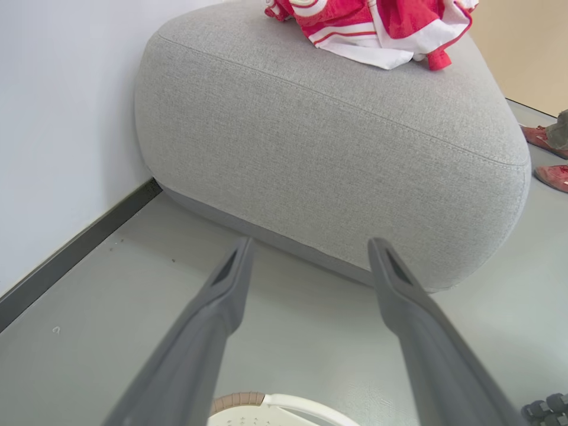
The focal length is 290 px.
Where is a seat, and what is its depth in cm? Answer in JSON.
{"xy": [322, 136], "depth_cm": 33.0}
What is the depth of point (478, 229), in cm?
34.8
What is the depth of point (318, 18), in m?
0.32
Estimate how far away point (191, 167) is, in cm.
40.4
